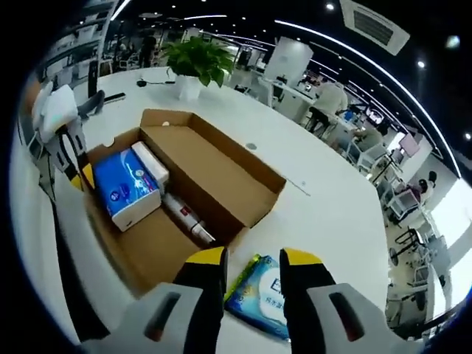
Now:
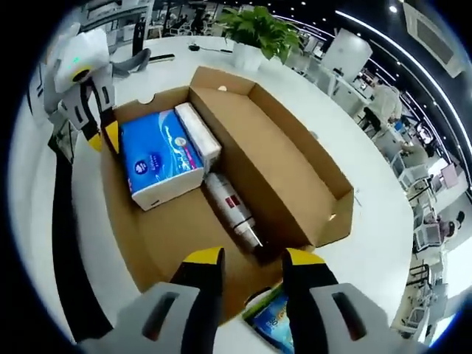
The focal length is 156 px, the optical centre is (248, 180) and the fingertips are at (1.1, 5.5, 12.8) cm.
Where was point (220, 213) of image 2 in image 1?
[179, 222]
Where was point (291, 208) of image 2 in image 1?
[226, 205]
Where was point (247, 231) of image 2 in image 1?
[201, 230]
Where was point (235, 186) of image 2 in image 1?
[185, 199]
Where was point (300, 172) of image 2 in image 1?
[235, 177]
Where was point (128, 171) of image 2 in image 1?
[106, 200]
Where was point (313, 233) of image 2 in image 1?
[248, 219]
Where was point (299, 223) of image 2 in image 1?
[234, 214]
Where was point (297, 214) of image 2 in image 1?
[231, 207]
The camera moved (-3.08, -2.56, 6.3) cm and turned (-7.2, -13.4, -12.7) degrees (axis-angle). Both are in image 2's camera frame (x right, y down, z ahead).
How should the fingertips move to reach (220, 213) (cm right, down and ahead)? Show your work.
In image 1: (179, 222)
Lens distortion: too large to triangulate
Depth ≈ 21.0 cm
Right of the camera ≈ -3.8 cm
Down from the camera ≈ 4.6 cm
From the fingertips = (right, down, depth) - fingertips = (-3.8, 4.6, 21.0) - (1.1, 5.5, 12.8) = (-4.9, -0.9, 8.2) cm
If I closed now, would that point be between the fingertips? no
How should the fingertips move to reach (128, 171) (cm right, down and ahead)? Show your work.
In image 1: (106, 200)
Lens distortion: too large to triangulate
Depth ≈ 14.9 cm
Right of the camera ≈ -14.6 cm
Down from the camera ≈ -1.1 cm
From the fingertips = (right, down, depth) - fingertips = (-14.6, -1.1, 14.9) - (1.1, 5.5, 12.8) = (-15.7, -6.6, 2.1) cm
If I closed now, would that point be between the fingertips? no
